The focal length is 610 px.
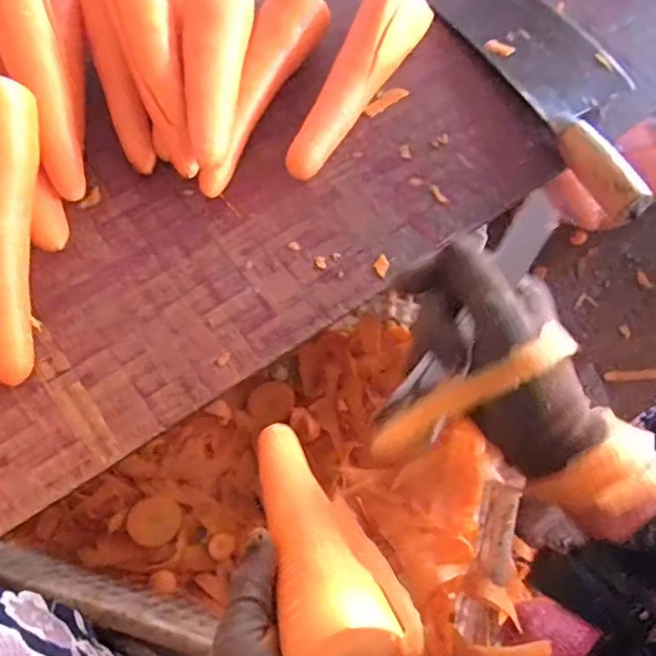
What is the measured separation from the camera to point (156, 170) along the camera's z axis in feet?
1.687

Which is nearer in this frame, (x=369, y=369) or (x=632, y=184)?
(x=632, y=184)

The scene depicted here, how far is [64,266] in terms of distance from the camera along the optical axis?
48.7cm

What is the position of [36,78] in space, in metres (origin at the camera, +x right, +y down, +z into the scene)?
(-0.217, -0.182, 0.484)

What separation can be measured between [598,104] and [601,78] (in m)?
0.025

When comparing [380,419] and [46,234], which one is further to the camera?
[46,234]

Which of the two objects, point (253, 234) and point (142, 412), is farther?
point (253, 234)

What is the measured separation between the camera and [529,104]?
52.0cm

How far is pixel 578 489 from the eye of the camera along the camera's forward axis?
1.059ft

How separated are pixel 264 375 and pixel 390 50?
13.67 inches

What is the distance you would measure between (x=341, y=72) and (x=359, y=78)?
0.014m

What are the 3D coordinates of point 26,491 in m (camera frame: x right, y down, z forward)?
(-0.211, 0.115, 0.421)

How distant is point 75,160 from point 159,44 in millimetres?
106

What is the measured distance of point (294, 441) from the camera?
0.433 meters

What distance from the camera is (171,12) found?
0.509m

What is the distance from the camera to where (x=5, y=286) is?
43.8 cm

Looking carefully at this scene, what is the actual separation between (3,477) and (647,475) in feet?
1.347

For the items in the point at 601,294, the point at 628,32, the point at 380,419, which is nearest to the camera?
the point at 380,419

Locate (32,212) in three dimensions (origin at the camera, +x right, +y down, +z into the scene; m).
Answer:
(-0.218, -0.083, 0.468)

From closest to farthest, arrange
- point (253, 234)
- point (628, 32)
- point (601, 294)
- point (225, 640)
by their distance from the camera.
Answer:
point (225, 640) → point (253, 234) → point (628, 32) → point (601, 294)

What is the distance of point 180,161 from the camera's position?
480mm

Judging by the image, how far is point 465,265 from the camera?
34.7cm

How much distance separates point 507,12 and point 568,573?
0.473 meters
